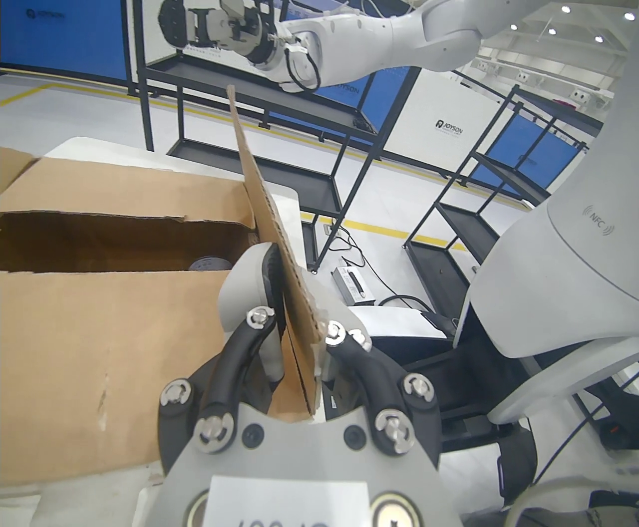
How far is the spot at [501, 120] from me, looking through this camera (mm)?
~2864 millimeters

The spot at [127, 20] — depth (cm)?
~194.8 centimeters

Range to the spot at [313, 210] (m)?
~1.089 meters

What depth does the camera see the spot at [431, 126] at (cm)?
~288.8 centimeters

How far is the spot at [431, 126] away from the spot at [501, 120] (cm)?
~95.3 centimeters

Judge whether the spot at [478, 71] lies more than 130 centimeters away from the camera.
yes

